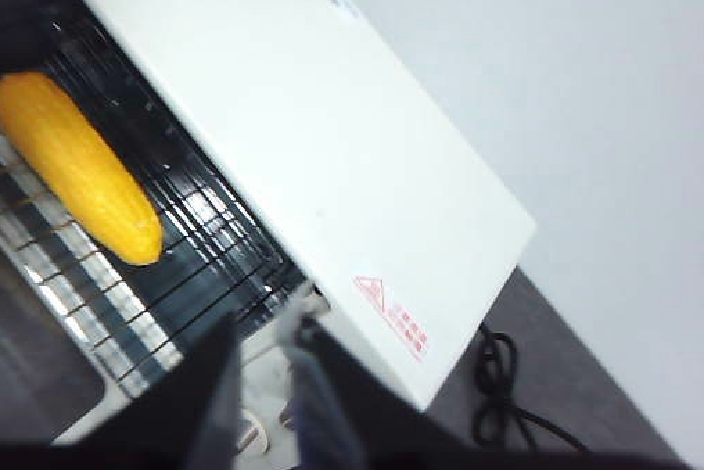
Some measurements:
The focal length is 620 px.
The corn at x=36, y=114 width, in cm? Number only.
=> 4.1
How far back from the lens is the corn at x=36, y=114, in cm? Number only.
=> 35.1
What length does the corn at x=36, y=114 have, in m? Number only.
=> 0.135
